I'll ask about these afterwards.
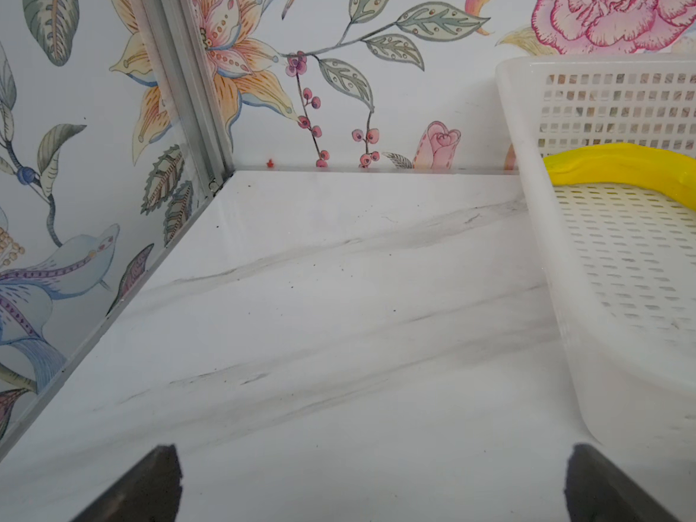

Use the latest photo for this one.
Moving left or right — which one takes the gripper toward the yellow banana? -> right
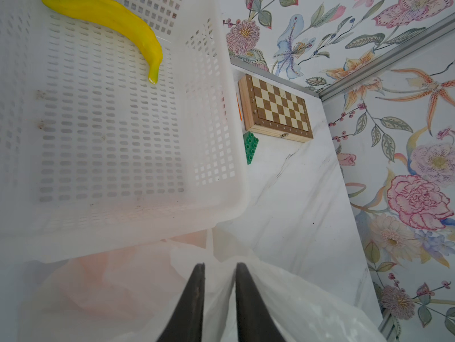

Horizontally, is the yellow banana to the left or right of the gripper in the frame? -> left
